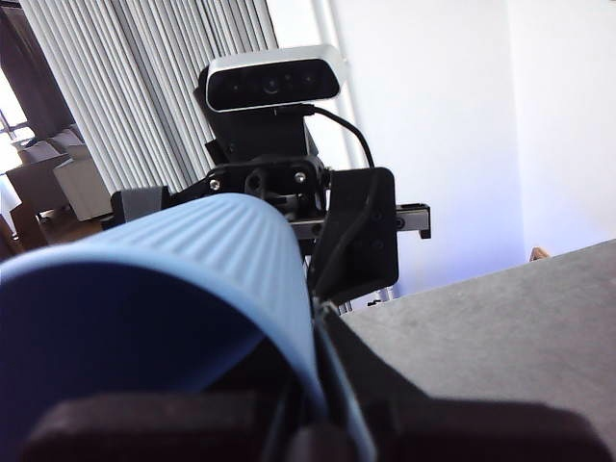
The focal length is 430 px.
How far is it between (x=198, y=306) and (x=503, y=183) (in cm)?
151.2

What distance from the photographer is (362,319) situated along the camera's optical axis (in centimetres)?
92.7

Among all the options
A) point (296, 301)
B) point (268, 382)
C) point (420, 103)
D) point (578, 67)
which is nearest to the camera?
point (268, 382)

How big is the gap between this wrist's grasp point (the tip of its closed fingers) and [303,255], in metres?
0.108

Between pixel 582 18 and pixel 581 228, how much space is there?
1.885 ft

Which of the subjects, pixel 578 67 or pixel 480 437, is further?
pixel 578 67

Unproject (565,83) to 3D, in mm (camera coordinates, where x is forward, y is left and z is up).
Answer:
(1163, -666, 391)

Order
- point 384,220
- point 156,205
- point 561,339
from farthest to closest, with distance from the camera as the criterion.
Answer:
point 561,339 > point 156,205 > point 384,220

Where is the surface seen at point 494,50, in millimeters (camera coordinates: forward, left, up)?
(1318, -539, 542)

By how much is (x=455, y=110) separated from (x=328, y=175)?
1.257 meters

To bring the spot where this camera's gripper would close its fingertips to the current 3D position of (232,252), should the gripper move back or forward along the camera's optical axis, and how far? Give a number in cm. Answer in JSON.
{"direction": "back", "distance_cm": 3.5}

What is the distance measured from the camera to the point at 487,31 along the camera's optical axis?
129.6 cm

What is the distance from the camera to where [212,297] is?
17.1 cm

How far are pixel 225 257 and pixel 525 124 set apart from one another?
150.1 cm

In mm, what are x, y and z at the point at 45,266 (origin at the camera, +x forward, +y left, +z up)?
(85, 53, -7)

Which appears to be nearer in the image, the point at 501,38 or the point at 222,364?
the point at 222,364

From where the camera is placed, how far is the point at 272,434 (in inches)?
2.93

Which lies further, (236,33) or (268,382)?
(236,33)

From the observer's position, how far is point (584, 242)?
50.44 inches

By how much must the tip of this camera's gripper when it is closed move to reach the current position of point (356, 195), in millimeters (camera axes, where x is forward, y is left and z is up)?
(92, -21, 44)

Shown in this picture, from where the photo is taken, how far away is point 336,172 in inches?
9.35

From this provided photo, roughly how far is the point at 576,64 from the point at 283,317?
4.228 feet

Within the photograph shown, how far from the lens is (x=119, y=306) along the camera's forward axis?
14.0 cm

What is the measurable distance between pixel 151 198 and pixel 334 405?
24.1 centimetres

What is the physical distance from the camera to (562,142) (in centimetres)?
124.8

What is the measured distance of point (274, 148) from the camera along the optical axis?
26.1cm

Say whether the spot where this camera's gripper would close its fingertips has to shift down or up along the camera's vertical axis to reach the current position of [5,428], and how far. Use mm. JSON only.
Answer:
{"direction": "down", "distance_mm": 21}
